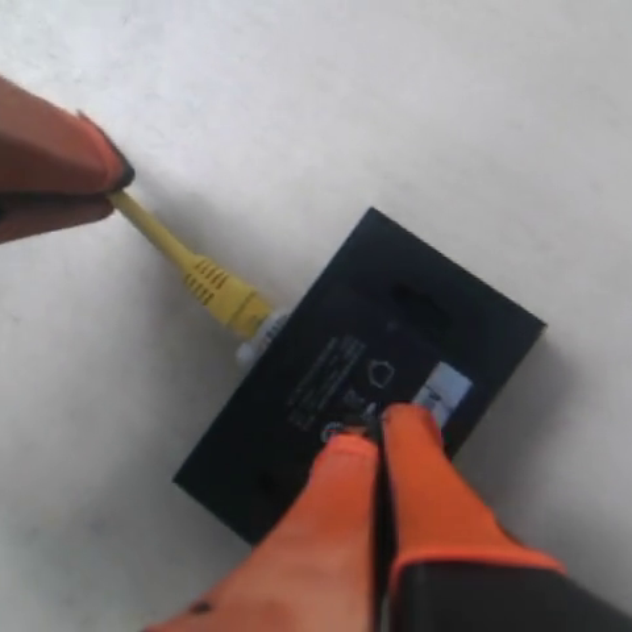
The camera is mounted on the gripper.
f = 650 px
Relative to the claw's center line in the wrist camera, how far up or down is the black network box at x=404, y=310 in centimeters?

up 1.7 centimetres

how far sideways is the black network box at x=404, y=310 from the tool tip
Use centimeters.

right 0.5 centimetres

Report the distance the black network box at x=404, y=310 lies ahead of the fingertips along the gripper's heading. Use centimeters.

3.8 centimetres

